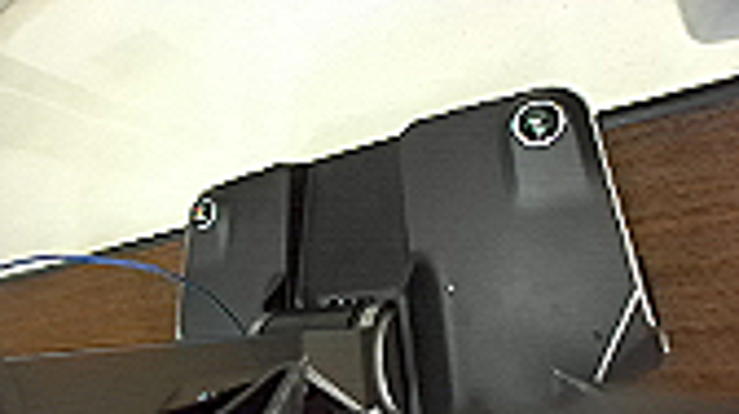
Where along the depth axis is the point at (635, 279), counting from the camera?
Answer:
0.382 metres
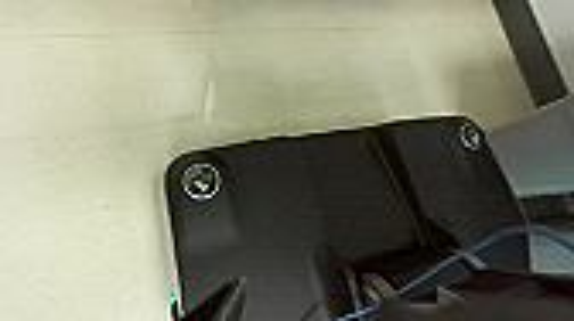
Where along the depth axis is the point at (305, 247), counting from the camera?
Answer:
0.468 metres
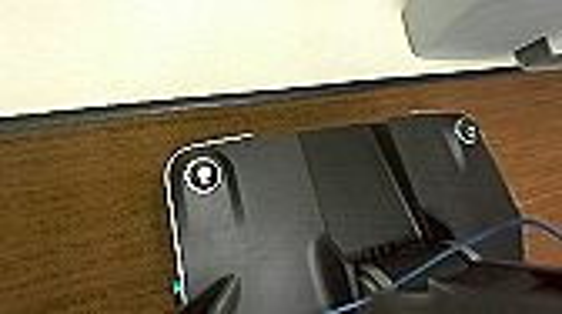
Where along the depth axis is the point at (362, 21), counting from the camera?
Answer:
0.968 metres
